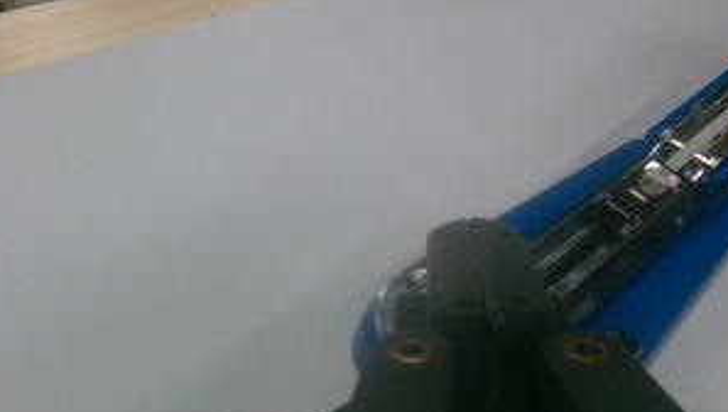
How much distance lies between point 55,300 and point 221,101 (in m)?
0.09

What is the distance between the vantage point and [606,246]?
0.411ft

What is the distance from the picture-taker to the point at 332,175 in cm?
18.1

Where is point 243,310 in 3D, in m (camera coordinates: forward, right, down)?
(0.143, -0.031, 0.028)

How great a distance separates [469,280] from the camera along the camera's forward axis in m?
0.09

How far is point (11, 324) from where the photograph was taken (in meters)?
0.14

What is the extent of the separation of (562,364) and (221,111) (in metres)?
0.17

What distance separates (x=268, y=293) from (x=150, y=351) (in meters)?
0.03

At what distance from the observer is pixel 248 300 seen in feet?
0.48

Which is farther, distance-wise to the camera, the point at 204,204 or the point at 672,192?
the point at 204,204

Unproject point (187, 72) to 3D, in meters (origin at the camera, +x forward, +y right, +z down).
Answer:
(0.222, -0.069, -0.053)

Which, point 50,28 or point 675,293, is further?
point 50,28

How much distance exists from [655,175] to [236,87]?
15.5 centimetres

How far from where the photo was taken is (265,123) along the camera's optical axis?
200 mm

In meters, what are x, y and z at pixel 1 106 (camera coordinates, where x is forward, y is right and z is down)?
(0.203, -0.127, -0.035)

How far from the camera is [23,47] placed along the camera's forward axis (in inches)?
10.82

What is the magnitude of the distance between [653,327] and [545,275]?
0.05 m

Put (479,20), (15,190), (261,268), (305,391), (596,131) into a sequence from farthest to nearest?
(479,20), (596,131), (15,190), (261,268), (305,391)

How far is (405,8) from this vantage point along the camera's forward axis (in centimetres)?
26.8

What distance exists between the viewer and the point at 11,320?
0.14 metres

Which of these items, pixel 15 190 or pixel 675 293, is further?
pixel 15 190

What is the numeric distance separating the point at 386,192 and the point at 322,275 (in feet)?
0.13

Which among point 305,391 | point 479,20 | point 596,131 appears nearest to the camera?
point 305,391
